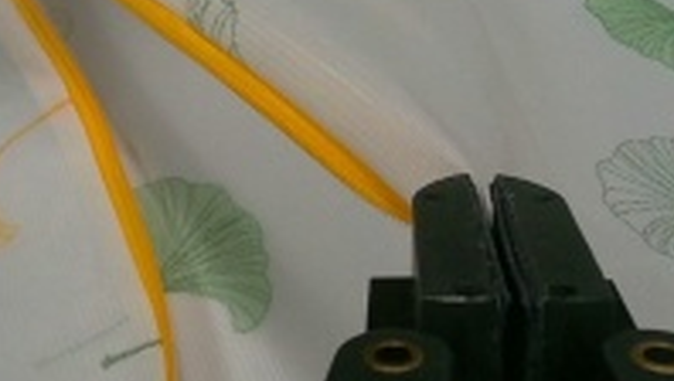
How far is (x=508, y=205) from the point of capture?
0.322ft

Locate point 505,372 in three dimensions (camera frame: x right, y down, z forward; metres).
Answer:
(0.020, 0.021, 0.084)

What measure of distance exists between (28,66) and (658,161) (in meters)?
0.183

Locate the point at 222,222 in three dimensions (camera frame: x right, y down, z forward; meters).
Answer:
(-0.028, 0.008, 0.193)

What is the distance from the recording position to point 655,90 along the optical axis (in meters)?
0.207

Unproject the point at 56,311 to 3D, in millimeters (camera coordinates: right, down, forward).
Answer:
(-66, 29, 183)

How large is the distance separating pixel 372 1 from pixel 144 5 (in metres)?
0.064

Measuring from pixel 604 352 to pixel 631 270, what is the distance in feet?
0.377

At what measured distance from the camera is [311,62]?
0.196m

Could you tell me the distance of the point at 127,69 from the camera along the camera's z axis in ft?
0.741

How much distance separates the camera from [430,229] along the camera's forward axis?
0.093 metres

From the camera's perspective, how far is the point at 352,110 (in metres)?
0.190

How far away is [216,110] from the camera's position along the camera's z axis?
214mm

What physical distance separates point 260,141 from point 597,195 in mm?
92

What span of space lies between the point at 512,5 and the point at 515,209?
0.153 meters

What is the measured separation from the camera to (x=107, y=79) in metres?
0.224

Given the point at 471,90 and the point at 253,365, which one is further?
the point at 471,90

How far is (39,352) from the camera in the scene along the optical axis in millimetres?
177

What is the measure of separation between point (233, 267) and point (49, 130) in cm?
7.1
